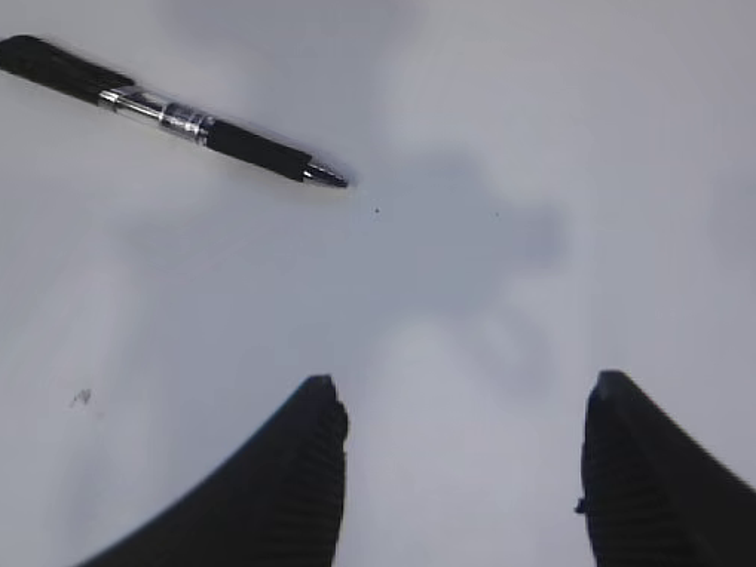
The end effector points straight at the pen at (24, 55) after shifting 0.16 m left and 0.02 m up.
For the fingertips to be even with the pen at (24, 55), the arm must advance 0.18 m.
